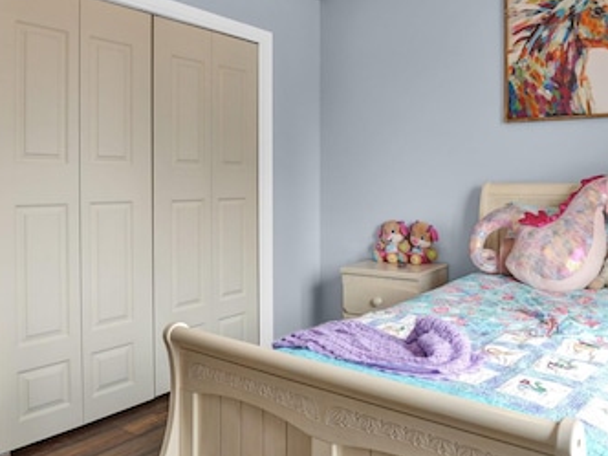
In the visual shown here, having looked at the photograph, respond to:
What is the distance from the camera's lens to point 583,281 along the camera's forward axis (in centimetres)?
224

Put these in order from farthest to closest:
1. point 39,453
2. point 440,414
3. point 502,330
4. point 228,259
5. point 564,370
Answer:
point 228,259, point 39,453, point 502,330, point 564,370, point 440,414

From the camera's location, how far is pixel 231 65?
3.30 m

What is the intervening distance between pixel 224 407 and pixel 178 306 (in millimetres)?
1706

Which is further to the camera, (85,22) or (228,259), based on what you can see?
(228,259)

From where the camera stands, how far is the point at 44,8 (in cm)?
255

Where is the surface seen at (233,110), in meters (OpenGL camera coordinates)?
(-0.38, 0.66, -3.32)

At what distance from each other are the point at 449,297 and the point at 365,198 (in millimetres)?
1447

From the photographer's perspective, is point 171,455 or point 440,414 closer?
point 440,414

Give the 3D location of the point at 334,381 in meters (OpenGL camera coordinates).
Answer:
(0.07, -0.30, -1.18)

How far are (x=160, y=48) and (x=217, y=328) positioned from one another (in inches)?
59.5

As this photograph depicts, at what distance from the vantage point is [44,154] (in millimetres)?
2592

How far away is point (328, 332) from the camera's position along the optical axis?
175 cm

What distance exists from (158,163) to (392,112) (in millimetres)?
1381

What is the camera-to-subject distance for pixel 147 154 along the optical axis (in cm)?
296

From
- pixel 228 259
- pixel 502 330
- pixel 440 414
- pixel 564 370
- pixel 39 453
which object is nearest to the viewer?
pixel 440 414

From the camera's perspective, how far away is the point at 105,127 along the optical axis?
2.79m

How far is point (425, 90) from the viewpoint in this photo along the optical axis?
3.31 metres

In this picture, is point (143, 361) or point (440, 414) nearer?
point (440, 414)

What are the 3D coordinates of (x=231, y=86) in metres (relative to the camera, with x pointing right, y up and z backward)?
(-0.39, 0.79, -3.30)

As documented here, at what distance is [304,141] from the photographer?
12.4 ft

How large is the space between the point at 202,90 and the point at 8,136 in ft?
3.24

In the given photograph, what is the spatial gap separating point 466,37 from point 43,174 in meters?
2.20
